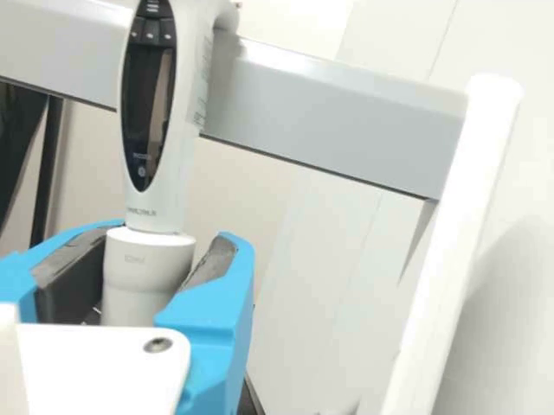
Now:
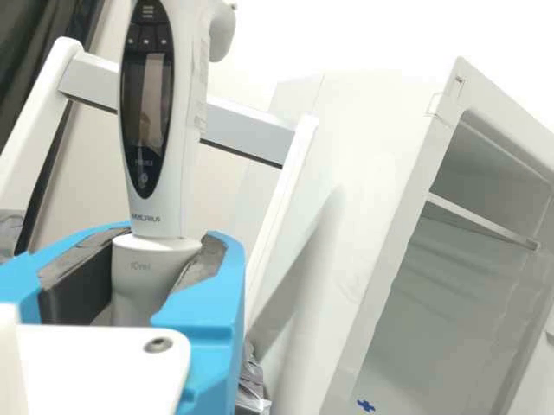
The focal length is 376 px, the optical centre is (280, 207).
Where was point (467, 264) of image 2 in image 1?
out of view
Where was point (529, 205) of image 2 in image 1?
out of view
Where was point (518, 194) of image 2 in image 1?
out of view
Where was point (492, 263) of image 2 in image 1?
out of view
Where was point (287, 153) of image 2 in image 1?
[450, 172]
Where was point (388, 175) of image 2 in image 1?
out of view
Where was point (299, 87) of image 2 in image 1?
[399, 13]
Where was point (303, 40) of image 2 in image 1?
out of view
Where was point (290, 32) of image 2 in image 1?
out of view
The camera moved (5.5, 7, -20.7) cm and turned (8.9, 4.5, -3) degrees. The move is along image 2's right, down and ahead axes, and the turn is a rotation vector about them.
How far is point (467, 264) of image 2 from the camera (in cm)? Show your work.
Match in image 1: out of view, so can't triangulate
Depth ~ 57.4 cm
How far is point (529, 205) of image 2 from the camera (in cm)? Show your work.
Match in image 1: out of view, so can't triangulate
Depth ~ 52.6 cm
